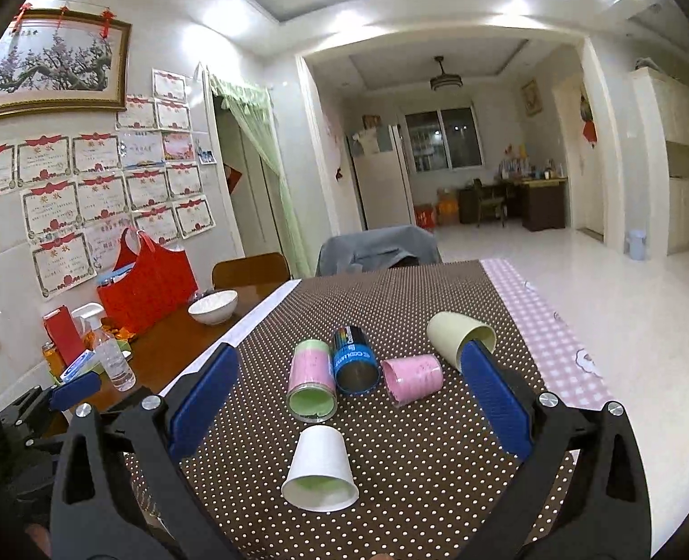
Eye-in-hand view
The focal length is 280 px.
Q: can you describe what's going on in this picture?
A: it's a home dining area with a table covered in a dotted cloth, and some colourful cups sit on it between the gripper's jaws. a red bag and a bowl are off to the left, with certificates on the wall above. through a wide opening you can see another room with a window and a desk.
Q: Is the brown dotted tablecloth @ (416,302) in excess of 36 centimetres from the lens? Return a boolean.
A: True
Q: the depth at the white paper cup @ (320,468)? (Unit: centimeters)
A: 21.5
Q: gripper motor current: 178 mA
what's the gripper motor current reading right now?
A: the gripper motor current is 178 mA.
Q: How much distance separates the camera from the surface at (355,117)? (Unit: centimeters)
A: 423.8
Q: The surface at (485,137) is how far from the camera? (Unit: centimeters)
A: 413.0
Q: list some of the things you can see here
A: cups, bowl, red bag, bottle, tablecloth, chairs, certificates, framed picture
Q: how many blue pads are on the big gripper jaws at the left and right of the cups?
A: there are two blue pads, one on each side.
